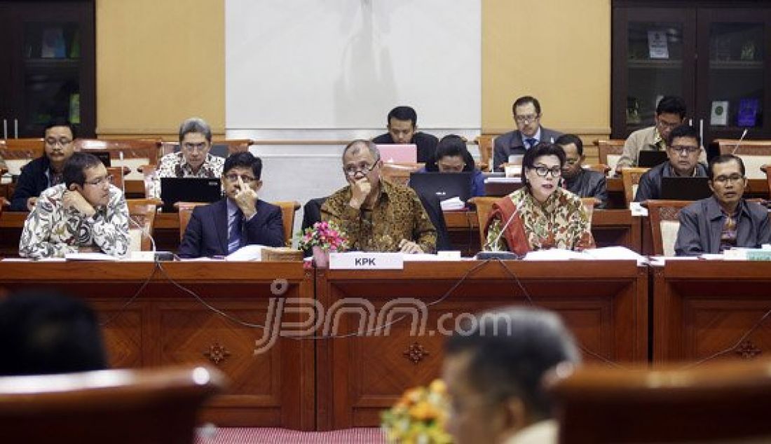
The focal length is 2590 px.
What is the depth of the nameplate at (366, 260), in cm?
974.1
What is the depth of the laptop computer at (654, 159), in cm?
1601.0
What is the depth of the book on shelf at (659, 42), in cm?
2024.9
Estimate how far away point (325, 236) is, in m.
9.81
